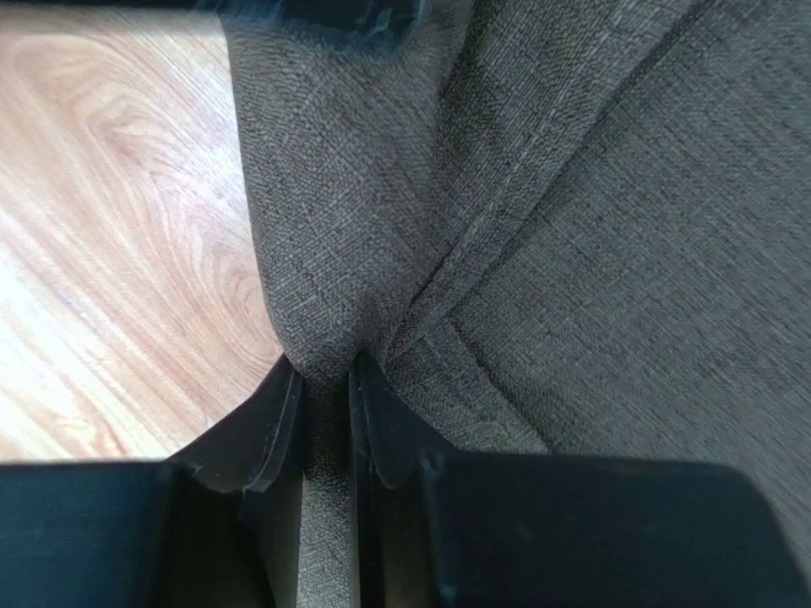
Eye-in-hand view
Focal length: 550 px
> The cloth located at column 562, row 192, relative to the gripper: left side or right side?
right
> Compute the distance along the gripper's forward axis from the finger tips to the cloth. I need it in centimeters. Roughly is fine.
approx. 2 cm
